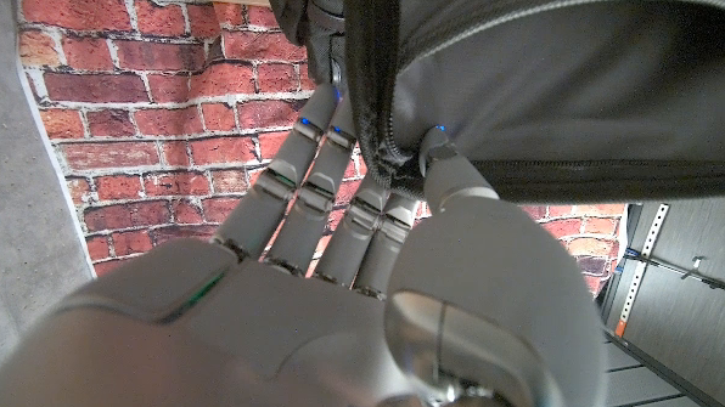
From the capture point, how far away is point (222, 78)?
0.598 m

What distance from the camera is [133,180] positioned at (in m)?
0.680

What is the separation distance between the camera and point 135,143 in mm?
661

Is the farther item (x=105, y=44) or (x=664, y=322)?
(x=664, y=322)

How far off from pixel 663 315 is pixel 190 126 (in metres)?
2.588

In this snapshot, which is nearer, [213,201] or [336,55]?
[336,55]

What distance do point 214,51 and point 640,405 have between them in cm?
246.5

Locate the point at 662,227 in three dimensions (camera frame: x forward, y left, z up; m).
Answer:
(1.667, -1.844, -0.141)

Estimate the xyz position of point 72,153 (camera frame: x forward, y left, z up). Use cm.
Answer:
(62.0, 66.4, 10.4)

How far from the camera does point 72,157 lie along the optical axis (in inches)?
24.46

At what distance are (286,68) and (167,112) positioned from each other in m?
0.311

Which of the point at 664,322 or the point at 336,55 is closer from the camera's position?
the point at 336,55

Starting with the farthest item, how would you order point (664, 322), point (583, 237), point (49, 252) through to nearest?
point (664, 322)
point (583, 237)
point (49, 252)

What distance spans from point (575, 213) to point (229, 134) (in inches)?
42.83

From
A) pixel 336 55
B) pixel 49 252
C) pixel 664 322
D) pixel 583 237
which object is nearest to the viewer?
pixel 336 55

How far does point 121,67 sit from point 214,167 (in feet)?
0.891

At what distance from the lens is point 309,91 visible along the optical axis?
26.03 inches

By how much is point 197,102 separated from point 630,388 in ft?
8.162

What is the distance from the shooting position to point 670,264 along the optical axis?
1.621 m

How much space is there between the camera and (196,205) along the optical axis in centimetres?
70.1

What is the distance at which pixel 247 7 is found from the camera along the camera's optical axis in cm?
60.4

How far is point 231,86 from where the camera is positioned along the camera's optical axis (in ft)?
1.973

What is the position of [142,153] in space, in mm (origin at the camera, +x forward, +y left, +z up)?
(672, 545, 113)
